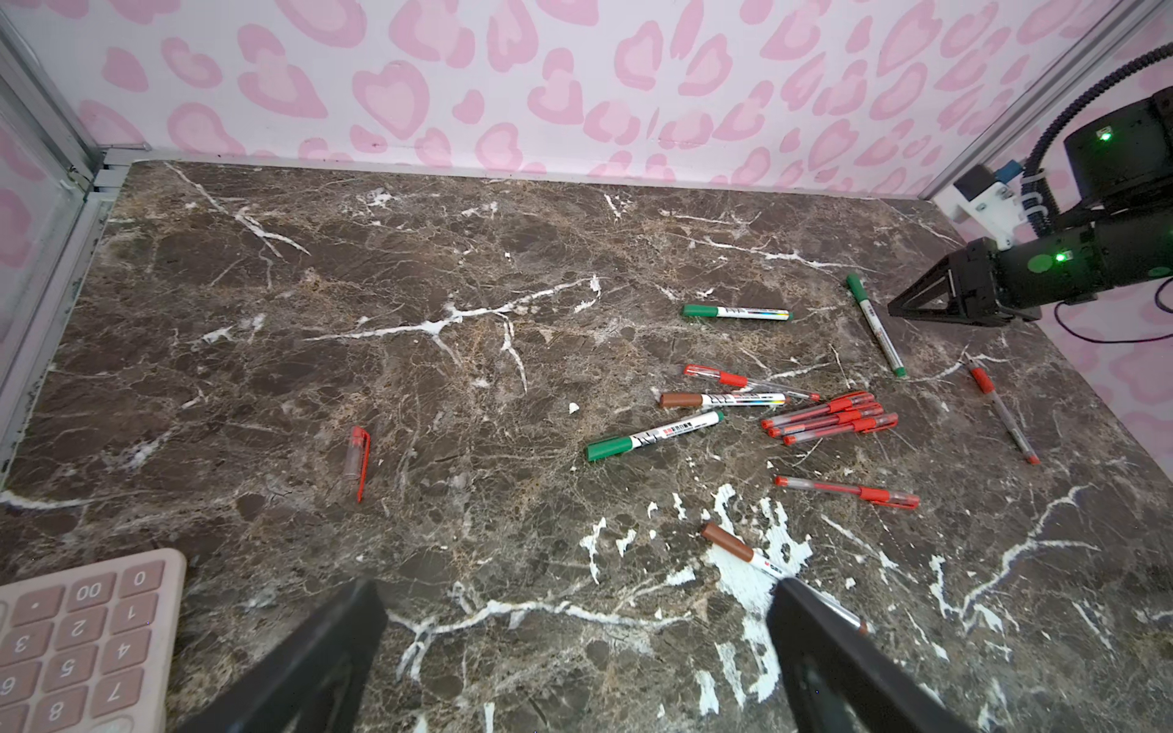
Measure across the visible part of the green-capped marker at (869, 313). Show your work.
Real size ≈ 14.1 cm
Endpoints: (849, 273), (902, 378)
Size in pixels = sqrt((902 - 849)^2 + (378 - 273)^2) = 118 px
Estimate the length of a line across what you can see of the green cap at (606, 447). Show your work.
Real size ≈ 4.1 cm
Endpoints: (586, 453), (631, 441)
Size in pixels = sqrt((631 - 586)^2 + (453 - 441)^2) = 47 px
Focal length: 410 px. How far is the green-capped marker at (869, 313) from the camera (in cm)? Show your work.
Distance = focal length * real size / size in pixels = 410 * 14.1 / 118 = 49.0 cm
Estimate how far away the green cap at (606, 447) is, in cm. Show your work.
Distance = focal length * real size / size in pixels = 410 * 4.1 / 47 = 35.8 cm
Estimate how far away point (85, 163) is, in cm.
38.9
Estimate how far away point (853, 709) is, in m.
0.07
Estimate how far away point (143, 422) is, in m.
0.28
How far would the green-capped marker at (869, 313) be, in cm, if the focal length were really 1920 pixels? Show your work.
Distance = focal length * real size / size in pixels = 1920 * 14.1 / 118 = 229.4 cm
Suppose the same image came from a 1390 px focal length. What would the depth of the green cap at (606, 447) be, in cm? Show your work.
Distance = focal length * real size / size in pixels = 1390 * 4.1 / 47 = 121.3 cm
